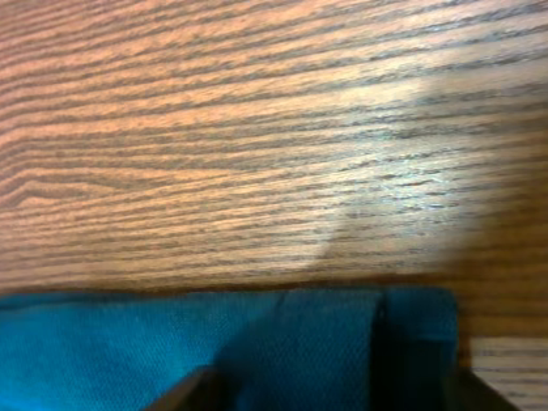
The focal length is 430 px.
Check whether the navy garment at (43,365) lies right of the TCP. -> no
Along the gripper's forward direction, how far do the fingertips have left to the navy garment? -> ~1.1 inches
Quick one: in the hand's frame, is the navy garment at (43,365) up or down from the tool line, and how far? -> 0.8 inches down
